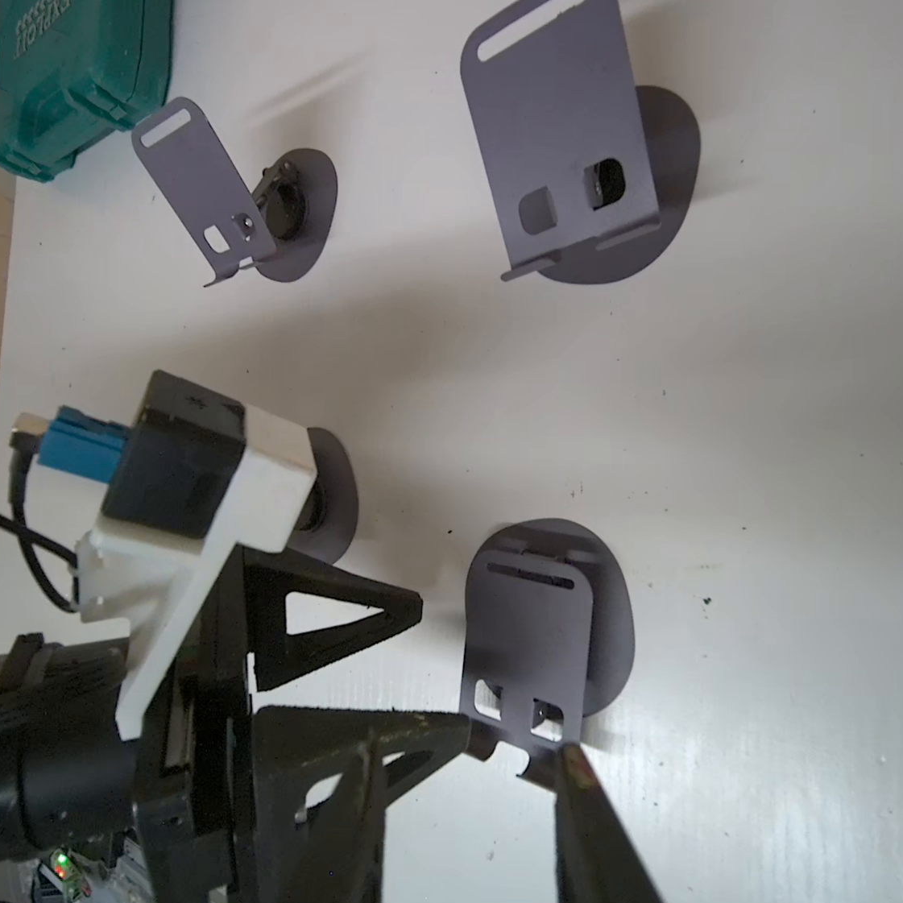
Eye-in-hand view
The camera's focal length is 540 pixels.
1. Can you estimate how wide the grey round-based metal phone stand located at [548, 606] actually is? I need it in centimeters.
roughly 7.3 centimeters
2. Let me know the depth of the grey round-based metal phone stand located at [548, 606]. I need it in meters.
roughly 0.230 meters
